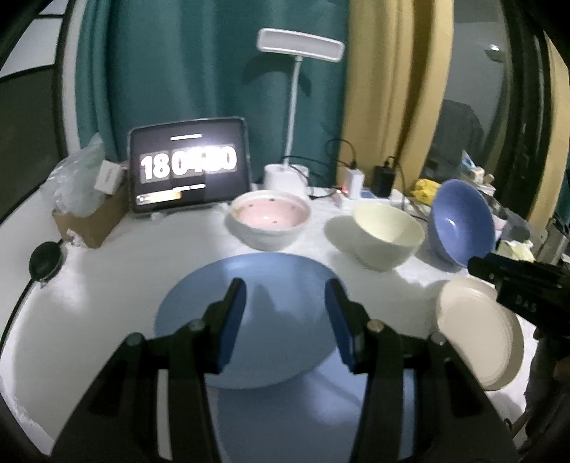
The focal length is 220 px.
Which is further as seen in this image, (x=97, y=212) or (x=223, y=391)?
(x=97, y=212)

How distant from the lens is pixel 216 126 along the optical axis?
1.288 ft

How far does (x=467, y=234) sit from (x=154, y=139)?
652 millimetres

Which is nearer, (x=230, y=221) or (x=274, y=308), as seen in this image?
(x=274, y=308)

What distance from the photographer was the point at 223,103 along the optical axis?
1.351 feet

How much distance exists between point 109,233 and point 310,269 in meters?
0.363

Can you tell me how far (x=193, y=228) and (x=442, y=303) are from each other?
41.5 centimetres

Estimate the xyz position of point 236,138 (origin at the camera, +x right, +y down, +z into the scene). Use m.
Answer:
(-0.096, -0.184, 0.409)

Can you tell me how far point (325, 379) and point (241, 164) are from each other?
0.388 metres

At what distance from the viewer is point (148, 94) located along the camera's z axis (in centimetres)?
34.0

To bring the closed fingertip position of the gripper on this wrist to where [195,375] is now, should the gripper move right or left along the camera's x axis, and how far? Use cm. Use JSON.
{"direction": "left", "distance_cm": 2.6}

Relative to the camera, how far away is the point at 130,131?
1.057ft

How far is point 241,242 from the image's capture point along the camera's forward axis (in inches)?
13.36

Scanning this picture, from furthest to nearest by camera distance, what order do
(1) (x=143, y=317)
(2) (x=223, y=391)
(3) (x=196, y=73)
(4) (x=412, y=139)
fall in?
(4) (x=412, y=139), (3) (x=196, y=73), (1) (x=143, y=317), (2) (x=223, y=391)

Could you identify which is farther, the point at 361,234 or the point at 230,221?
the point at 230,221

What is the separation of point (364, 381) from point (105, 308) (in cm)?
31.3

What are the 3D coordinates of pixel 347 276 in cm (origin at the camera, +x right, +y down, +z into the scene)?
(9.1, 6.7, 29.5)

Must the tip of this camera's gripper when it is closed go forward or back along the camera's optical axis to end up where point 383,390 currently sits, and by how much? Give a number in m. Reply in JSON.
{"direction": "back", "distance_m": 0.086}

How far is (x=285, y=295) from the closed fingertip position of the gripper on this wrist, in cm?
12.4

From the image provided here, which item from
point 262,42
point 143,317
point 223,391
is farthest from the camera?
point 262,42

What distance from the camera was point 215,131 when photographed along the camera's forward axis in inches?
15.49

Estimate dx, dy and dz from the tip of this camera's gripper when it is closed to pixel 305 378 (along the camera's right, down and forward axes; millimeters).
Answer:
(21, 104, 40)

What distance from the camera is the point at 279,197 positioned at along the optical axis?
1.229 feet

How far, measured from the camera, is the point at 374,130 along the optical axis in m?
0.414

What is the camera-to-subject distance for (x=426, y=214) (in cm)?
44.5

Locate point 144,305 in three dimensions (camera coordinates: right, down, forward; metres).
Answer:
(-0.171, 0.093, 0.219)

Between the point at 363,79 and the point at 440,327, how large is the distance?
0.462 metres
